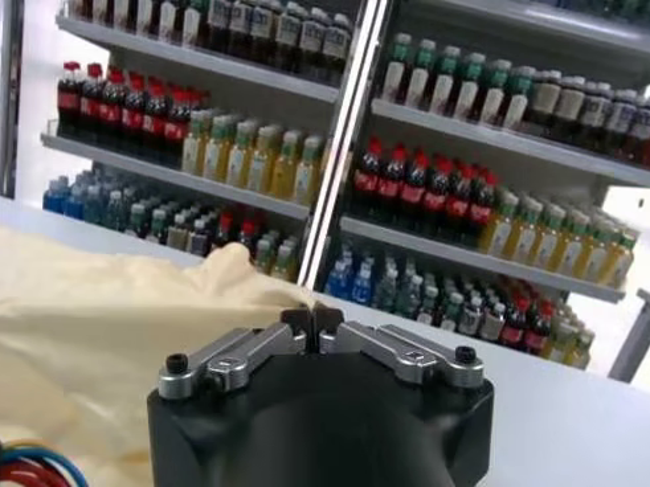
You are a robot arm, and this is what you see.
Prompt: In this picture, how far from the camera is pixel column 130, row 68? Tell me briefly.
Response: 1.62 m.

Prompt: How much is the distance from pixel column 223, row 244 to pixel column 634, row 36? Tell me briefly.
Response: The distance is about 1.31 m.

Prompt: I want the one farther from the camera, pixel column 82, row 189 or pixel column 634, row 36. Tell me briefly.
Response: Pixel column 82, row 189 is the more distant one.

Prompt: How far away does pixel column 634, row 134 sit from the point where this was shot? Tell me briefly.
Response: It's 1.28 m away.

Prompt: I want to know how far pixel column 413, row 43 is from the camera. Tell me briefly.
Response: It's roughly 1.40 m from the lens.

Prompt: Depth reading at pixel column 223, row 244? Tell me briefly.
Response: Roughly 1.39 m from the viewpoint.

